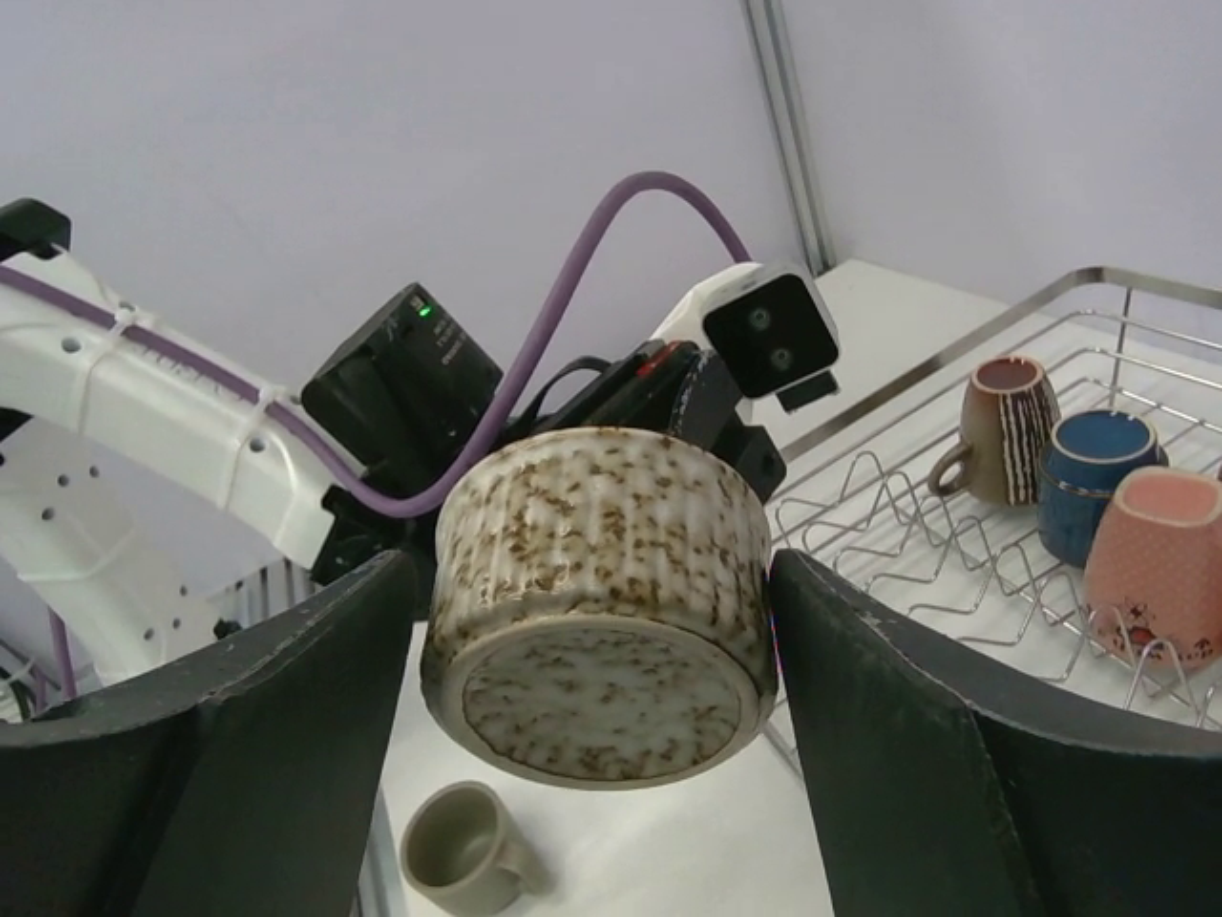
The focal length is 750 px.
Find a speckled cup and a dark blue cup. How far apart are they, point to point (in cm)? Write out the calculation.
Speckled cup: pixel (600, 658), depth ≈ 12.8 cm
Dark blue cup: pixel (1096, 447), depth ≈ 41.1 cm
Offset across the image ≈ 27.5 cm
Depth offset = 41.1 - 12.8 = 28.3 cm
Distance = sqrt(offset across the image^2 + depth offset^2) = sqrt(27.5^2 + 28.3^2) = 39.5 cm
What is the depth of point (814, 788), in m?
0.12
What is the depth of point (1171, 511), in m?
0.35
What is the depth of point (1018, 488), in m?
0.49
